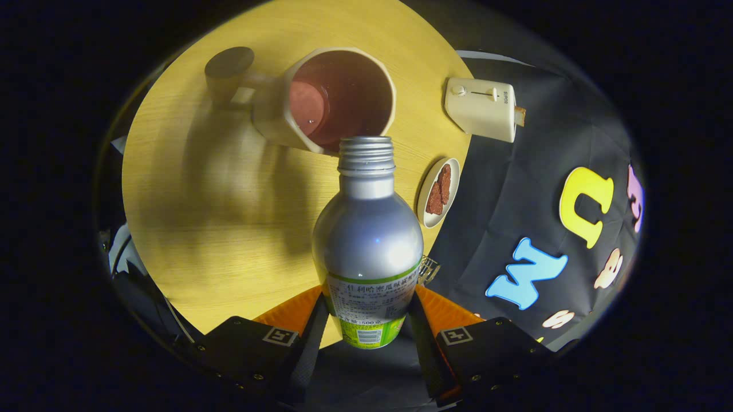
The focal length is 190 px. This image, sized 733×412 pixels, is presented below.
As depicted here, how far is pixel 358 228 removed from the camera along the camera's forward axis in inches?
3.21

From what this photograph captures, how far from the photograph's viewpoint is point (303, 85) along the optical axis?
142 mm

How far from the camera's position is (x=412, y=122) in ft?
1.024

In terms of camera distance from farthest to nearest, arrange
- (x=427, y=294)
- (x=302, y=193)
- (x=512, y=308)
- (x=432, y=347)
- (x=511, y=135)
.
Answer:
(x=512, y=308) → (x=511, y=135) → (x=302, y=193) → (x=427, y=294) → (x=432, y=347)

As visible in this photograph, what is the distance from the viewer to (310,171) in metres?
0.226

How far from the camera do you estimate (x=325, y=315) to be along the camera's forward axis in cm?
11.8

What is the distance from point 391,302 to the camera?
96mm

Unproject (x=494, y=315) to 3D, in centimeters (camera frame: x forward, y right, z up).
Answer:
(58.3, 56.1, -52.9)

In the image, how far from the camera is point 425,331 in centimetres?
8.2

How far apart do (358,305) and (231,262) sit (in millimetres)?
208

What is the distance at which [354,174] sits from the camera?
8.1cm

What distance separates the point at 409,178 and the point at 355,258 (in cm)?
32.7

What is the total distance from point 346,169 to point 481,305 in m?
0.892

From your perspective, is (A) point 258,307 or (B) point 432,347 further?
(A) point 258,307

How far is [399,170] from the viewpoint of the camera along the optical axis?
34.8 cm

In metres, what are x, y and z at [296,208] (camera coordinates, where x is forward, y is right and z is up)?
(0.235, -0.098, 0.008)

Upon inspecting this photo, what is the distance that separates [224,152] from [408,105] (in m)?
0.307

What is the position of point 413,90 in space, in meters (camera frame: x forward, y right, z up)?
(0.276, 0.081, 0.267)

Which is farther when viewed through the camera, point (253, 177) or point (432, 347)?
point (253, 177)

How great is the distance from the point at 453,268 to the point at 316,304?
2.478 feet

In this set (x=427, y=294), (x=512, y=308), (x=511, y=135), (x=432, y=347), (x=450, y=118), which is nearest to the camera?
(x=432, y=347)

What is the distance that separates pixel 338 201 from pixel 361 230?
0.069 ft

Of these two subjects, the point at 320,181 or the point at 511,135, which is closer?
the point at 320,181
